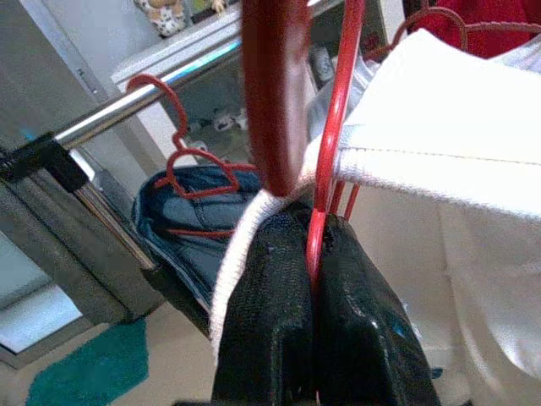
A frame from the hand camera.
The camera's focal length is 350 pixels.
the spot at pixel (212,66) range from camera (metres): 0.336
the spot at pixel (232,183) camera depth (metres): 0.392
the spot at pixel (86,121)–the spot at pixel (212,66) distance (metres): 0.132
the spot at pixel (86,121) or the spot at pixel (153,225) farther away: spot at pixel (153,225)
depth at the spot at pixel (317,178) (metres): 0.072
